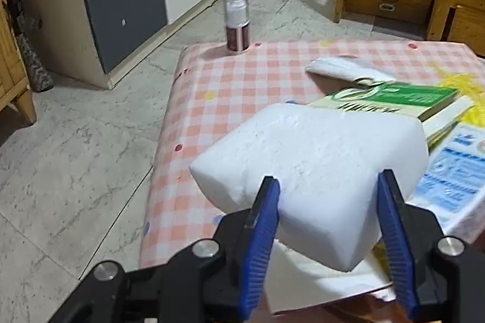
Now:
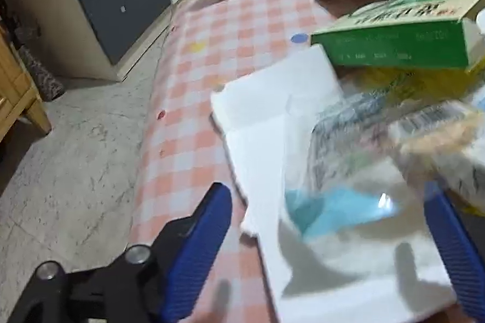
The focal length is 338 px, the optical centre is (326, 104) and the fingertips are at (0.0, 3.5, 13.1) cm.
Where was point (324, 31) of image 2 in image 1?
[311, 105]
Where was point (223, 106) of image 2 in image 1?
[230, 151]
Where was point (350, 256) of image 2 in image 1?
[312, 265]
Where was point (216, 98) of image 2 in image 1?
[224, 143]
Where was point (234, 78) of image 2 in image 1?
[238, 129]
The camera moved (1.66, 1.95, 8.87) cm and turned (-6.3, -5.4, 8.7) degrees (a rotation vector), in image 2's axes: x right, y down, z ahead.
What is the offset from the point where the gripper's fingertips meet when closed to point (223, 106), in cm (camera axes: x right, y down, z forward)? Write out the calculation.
Same point in image 1: (230, 151)
Lens distortion: small
Without the rotation = (230, 151) rotated by (6.3, 5.4, -8.7) degrees = (270, 124)
Parallax in x = 270 − 223 = 47 px
Pixels from centre = 270 − 326 = -56 px
Depth = (focal length × move right − pixels from centre × move ahead) / parallax = (338 × 1.66 − (-56) × 8.87) / 47 = (561.08 − (-496.72)) / 47 = 1057.8 / 47 = 22.5 cm
Right of the camera ≈ -7.2 cm
Down from the camera ≈ 0.1 cm
From the fingertips = (right, down, depth) − fingertips = (-7.2, 0.1, 22.5) − (0.0, 3.5, 13.1) = (-7.2, -3.4, 9.4) cm
Would closing now pinch that exact spot? no
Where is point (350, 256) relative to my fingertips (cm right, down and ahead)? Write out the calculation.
Same point in image 1: (312, 265)
Lens distortion: too large to triangulate
Depth by eye ≈ 13.7 cm
Right of the camera ≈ 1.0 cm
Down from the camera ≈ 6.6 cm
From the fingertips = (right, down, depth) − fingertips = (1.0, 6.6, 13.7) − (0.0, 3.5, 13.1) = (1.0, 3.1, 0.6) cm
Would closing now pinch that exact spot? no
